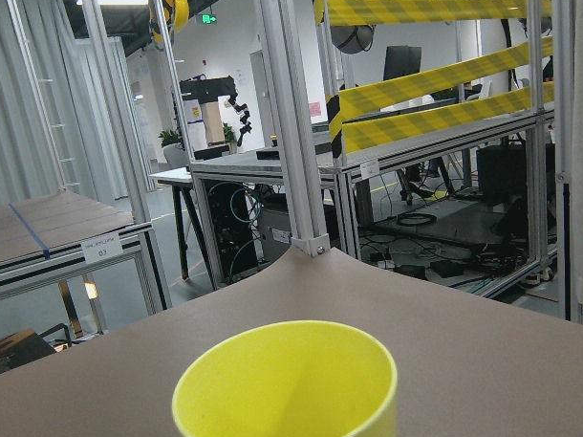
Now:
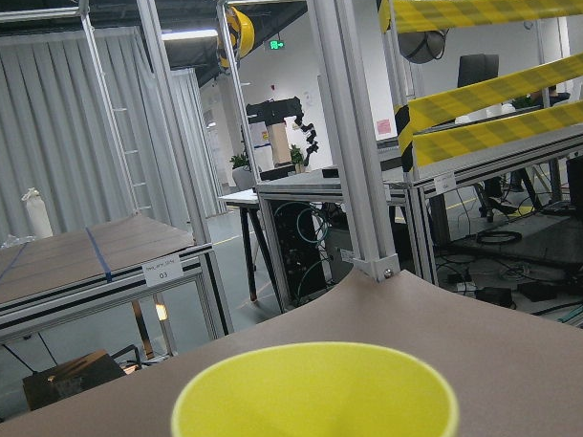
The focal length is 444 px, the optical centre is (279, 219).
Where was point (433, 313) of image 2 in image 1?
[356, 280]
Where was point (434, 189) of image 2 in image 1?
[360, 175]
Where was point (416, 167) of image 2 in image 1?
[344, 154]
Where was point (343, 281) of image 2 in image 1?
[282, 258]
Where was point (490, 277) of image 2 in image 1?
[407, 256]
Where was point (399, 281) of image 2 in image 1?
[330, 258]
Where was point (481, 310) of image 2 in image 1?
[393, 278]
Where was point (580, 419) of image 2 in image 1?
[457, 351]
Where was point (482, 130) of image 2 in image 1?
[403, 121]
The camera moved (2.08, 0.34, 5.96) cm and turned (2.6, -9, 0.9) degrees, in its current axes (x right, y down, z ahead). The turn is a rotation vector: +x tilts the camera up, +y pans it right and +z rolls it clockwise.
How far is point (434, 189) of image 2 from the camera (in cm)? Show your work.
In image 1: (360, 175)
Lens distortion: small
With the camera's turn undone = (360, 175) rotated by (-2.6, 9, -0.9) degrees = (434, 192)
Disparity in y = 192 - 189 = 3 px, too small to triangulate
Depth by eye ~ 128.8 cm
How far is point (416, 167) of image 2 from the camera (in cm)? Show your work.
In image 1: (344, 154)
Lens distortion: small
With the camera's turn undone = (344, 154) rotated by (-2.6, 9, -0.9) degrees = (416, 171)
Disparity in y = 171 - 167 = 4 px, too small to triangulate
Depth by eye ~ 126.9 cm
